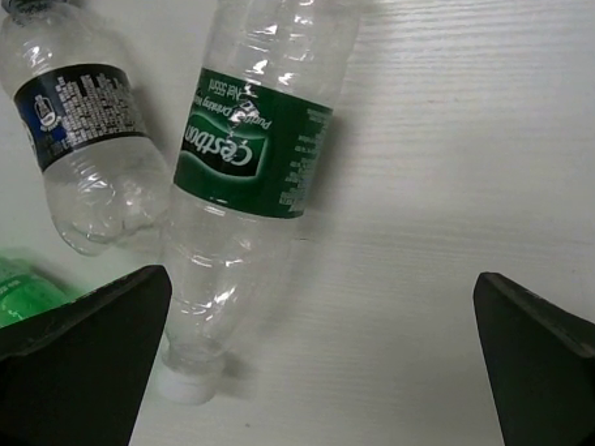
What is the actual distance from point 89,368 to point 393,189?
0.605 ft

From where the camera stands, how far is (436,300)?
0.855 feet

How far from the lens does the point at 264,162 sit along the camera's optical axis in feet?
0.725

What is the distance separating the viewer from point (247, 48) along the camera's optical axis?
217mm

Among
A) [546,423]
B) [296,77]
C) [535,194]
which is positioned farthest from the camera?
[535,194]

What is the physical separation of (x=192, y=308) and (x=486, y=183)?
155mm

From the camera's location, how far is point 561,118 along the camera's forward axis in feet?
0.758

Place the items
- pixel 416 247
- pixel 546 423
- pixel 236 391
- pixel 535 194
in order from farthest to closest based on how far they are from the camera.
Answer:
pixel 236 391
pixel 416 247
pixel 535 194
pixel 546 423

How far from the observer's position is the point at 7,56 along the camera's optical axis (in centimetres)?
26.2

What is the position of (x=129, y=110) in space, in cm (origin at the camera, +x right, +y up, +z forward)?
(-8.6, 5.8, 27.2)

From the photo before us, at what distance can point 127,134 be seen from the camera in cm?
26.3

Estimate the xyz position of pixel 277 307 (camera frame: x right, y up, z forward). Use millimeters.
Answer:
(-11, -48, 291)

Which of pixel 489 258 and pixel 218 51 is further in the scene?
pixel 489 258

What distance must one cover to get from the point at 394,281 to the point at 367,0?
14.4 cm

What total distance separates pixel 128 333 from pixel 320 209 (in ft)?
0.528

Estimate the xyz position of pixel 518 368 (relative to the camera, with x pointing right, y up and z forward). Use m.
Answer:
(0.050, -0.033, 0.110)

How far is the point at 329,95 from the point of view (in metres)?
0.231

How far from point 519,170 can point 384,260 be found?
0.268 ft

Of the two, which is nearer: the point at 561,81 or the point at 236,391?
the point at 561,81

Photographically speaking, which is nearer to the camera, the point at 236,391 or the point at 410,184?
the point at 410,184

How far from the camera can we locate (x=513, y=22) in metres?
0.233

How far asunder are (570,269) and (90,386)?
218 millimetres

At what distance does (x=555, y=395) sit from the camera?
9.1 cm
